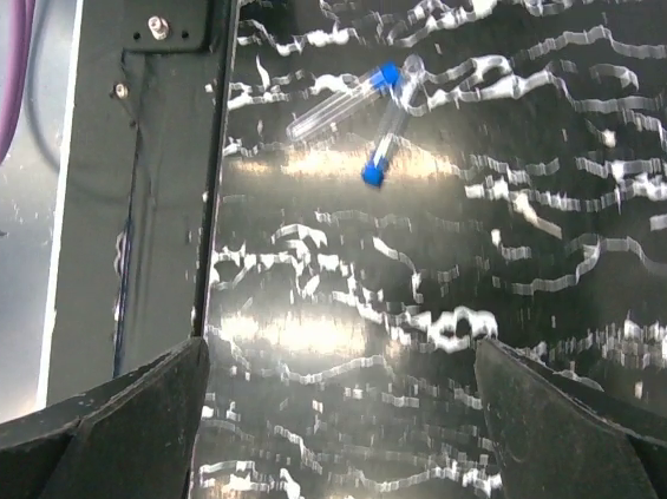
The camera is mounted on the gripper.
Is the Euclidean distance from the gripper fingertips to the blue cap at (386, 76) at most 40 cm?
Yes
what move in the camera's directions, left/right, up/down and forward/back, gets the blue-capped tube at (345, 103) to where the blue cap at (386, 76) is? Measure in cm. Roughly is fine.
right 3; up 1; back 1
